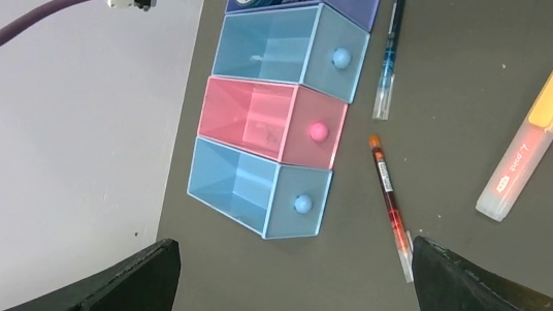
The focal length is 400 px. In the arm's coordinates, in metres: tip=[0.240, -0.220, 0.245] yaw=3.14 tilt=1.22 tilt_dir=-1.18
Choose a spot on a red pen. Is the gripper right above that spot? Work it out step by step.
Red pen: pixel (403, 246)
Where the gripper would land: (515, 258)
Offset right in the picture: about -0.088 m
Offset up in the picture: about 0.013 m
Picture right, in the arm's axes = (cos(yaw), sin(yaw)) = (cos(3.14), sin(3.14)) = (-1.000, 0.002)
Picture up, in the arm's axes = (-sin(yaw), cos(yaw)) = (-0.002, -1.000)
Move = offset right * picture right + offset up * picture up = -0.088 * (-1.000, 0.002) + 0.013 * (-0.002, -1.000) = (0.088, -0.013) m
New position = tip + move = (0.240, -0.220) + (0.088, -0.013) = (0.328, -0.233) m
Distance to move = sqrt(0.088^2 + (-0.013)^2) = 0.089 m
Lined up (within 0.02 m)? 0.089 >= 0.02, so no
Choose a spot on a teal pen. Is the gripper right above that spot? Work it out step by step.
Teal pen: pixel (385, 87)
Where the gripper would land: (515, 258)
Offset right in the picture: about -0.096 m
Offset up in the picture: about 0.166 m
Picture right, in the arm's axes = (cos(yaw), sin(yaw)) = (cos(3.14), sin(3.14)) = (-1.000, 0.002)
Picture up, in the arm's axes = (-sin(yaw), cos(yaw)) = (-0.002, -1.000)
Move = offset right * picture right + offset up * picture up = -0.096 * (-1.000, 0.002) + 0.166 * (-0.002, -1.000) = (0.096, -0.166) m
New position = tip + move = (0.240, -0.220) + (0.096, -0.166) = (0.336, -0.386) m
Distance to move = sqrt(0.096^2 + (-0.166)^2) = 0.192 m
Lined up (within 0.02 m)? 0.192 >= 0.02, so no
